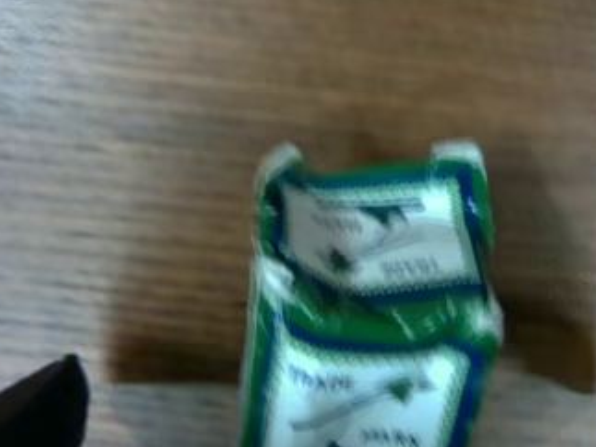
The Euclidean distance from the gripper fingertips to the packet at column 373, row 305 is 2.5 centimeters.
